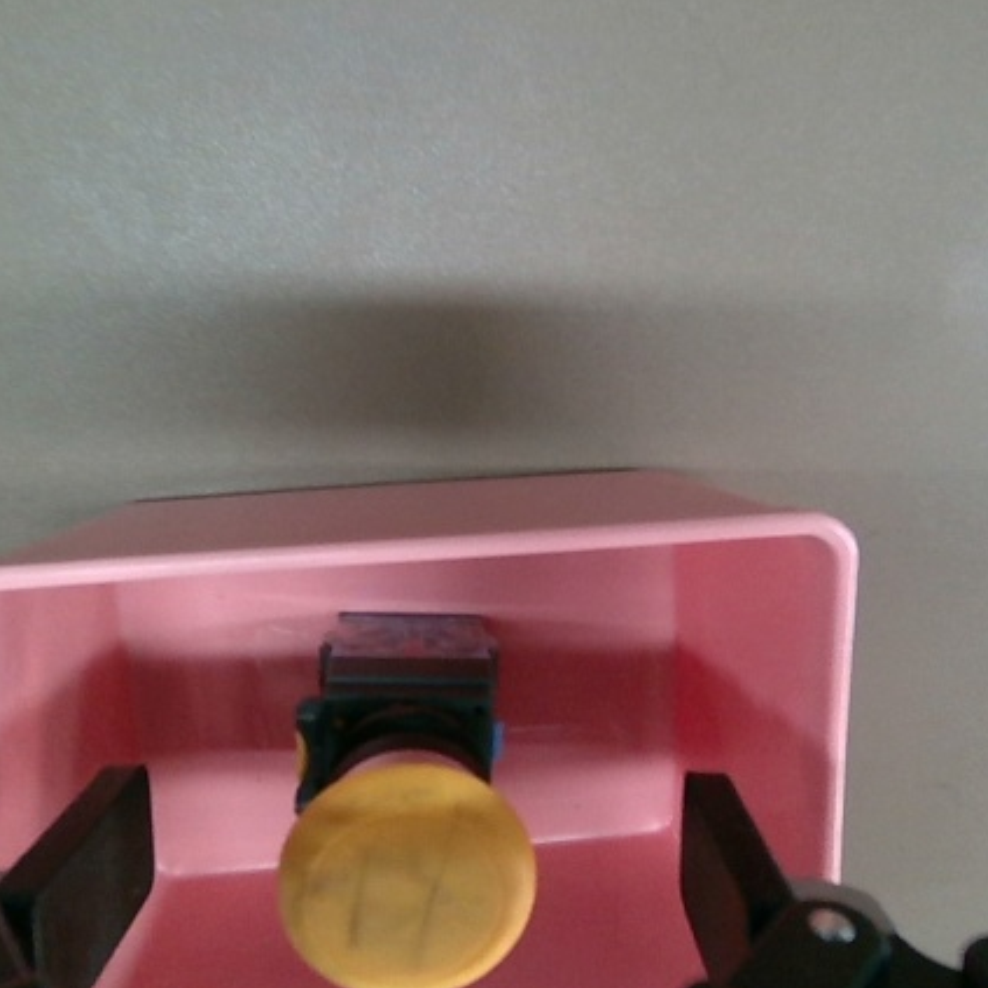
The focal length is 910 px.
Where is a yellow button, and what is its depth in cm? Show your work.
Position in the image: (409, 860)
Opposite edges: (279, 881), (533, 881)
Size in the image = 533 - 279 = 254 px
Physical size: about 3.7 cm
Distance from the camera = focal length * physical size / size in the image = 910 * 3.7 / 254 = 13.3 cm
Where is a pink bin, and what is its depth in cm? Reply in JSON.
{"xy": [669, 615], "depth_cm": 21.3}
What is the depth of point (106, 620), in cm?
19.2
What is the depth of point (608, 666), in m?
0.215
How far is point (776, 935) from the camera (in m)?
0.103
